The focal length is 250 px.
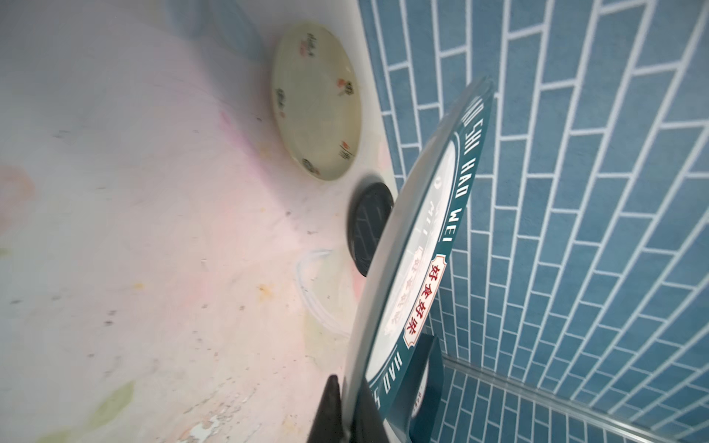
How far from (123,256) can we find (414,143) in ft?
1.44

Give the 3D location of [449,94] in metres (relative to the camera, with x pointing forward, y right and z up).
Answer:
(0.377, 0.160, 0.209)

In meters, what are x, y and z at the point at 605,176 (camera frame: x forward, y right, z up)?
(0.349, 0.366, 0.087)

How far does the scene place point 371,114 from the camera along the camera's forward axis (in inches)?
15.57

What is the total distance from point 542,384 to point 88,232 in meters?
1.10

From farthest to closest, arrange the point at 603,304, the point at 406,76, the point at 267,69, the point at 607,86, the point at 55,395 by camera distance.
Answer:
the point at 603,304 > the point at 406,76 > the point at 607,86 > the point at 267,69 > the point at 55,395

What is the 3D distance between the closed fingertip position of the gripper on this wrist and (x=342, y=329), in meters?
0.32

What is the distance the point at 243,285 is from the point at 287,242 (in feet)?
0.22

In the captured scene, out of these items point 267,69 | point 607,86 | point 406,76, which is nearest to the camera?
point 267,69

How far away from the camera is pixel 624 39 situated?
26.4cm

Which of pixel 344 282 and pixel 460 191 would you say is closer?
pixel 460 191

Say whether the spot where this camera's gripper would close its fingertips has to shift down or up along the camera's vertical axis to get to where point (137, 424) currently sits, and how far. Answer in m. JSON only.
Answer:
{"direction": "down", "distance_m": 0.077}

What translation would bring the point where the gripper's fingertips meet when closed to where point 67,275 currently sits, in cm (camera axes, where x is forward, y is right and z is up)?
(5.1, -16.2, 3.3)

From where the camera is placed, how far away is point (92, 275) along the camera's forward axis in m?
0.15

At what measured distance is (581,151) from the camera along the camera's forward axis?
343 mm

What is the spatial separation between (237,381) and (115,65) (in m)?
0.26

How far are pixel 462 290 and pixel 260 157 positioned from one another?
0.62 m

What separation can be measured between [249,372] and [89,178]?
0.21 metres

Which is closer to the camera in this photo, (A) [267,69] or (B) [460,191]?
(B) [460,191]

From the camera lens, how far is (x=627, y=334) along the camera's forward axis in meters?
0.51

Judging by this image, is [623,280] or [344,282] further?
[623,280]

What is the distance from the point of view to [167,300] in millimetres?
193

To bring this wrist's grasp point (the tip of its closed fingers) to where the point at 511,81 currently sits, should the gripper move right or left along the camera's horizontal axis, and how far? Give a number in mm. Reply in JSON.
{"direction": "right", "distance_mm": 223}

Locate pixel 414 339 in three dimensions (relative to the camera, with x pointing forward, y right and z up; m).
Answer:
(0.179, 0.050, -0.066)

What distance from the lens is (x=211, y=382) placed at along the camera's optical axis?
23.2 cm

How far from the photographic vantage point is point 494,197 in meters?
0.45

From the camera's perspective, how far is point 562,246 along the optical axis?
447 millimetres
